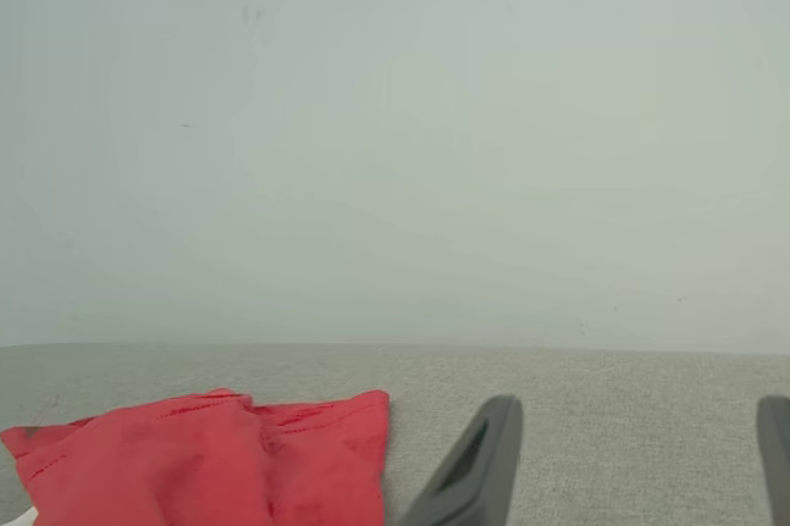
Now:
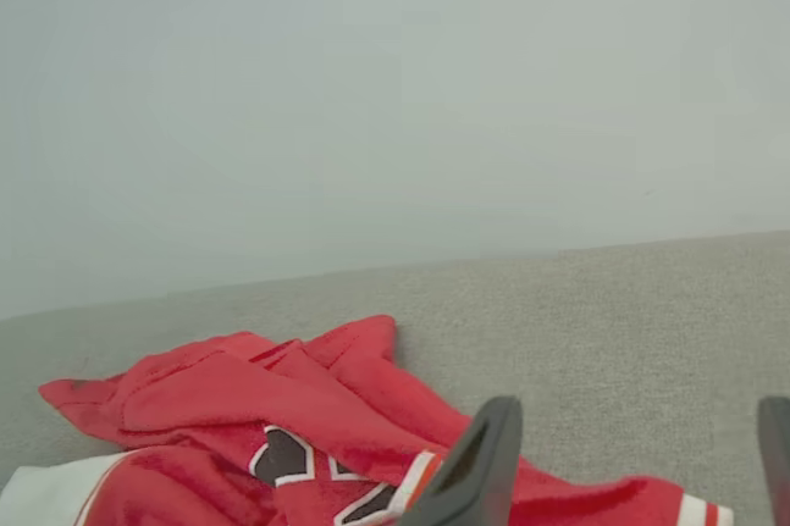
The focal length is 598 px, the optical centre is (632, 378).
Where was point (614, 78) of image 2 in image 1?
[663, 190]
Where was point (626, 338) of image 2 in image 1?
[657, 461]
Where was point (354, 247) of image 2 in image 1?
[382, 315]
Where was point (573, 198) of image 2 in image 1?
[606, 296]
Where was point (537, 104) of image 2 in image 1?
[585, 205]
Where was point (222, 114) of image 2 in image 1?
[277, 175]
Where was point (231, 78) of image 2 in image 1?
[292, 144]
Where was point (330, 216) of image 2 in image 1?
[364, 284]
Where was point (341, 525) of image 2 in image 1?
out of view
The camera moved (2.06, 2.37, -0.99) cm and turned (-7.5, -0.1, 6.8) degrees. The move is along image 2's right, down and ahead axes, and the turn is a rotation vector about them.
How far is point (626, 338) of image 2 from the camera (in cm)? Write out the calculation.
Match in image 1: (657, 461)
Lens distortion: small
Corrected for the turn = (657, 461) rotated by (7.5, 0.1, -6.8) degrees = (663, 379)
Disparity in y = 379 - 338 = 41 px
Pixels from centre = 379 - 378 = 1 px
Depth = (focal length * move down - pixels from centre * move ahead) / disparity = (598 * 2.37 - 1 * (-0.99)) / 41 = (1417.26 - (-0.99)) / 41 = 1418.25 / 41 = 34.6 cm
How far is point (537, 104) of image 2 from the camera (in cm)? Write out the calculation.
Match in image 1: (585, 205)
Lens distortion: small
Corrected for the turn = (585, 205) rotated by (7.5, 0.1, -6.8) degrees = (558, 124)
Disparity in x = 558 - 537 = 21 px
Pixels from centre = 558 - 632 = -74 px
Depth = (focal length * move right - pixels from centre * move ahead) / disparity = (598 * 2.06 - (-74) * (-0.99)) / 21 = (1231.88 - 73.26) / 21 = 1158.62 / 21 = 55.2 cm
